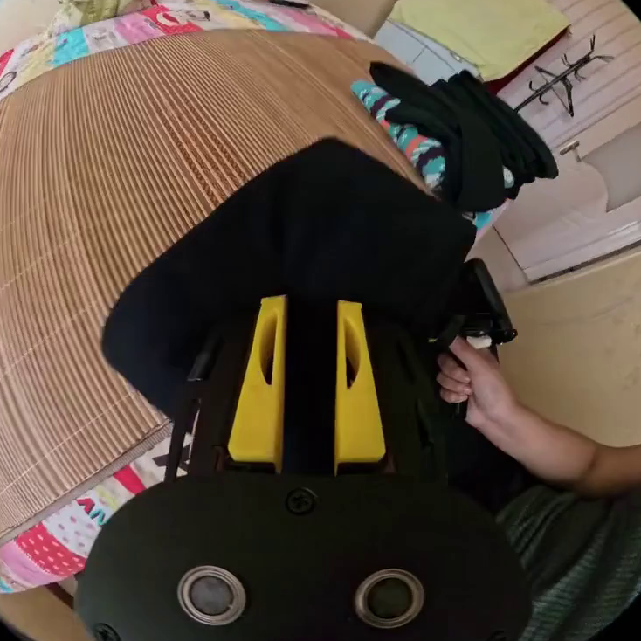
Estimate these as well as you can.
* **measured depth of pixel (180,142) (millimetres):** 261
* **pixel (148,239) depth estimate (millimetres):** 222
* **more remote of pixel (279,155) and pixel (222,162):** pixel (279,155)
* **pixel (138,434)/pixel (242,146) closer to camera:** pixel (138,434)
* **pixel (279,155) to pixel (138,434) dist (millimetres):** 401
* **dist pixel (242,146) to pixel (222,162) (millimetres):** 51
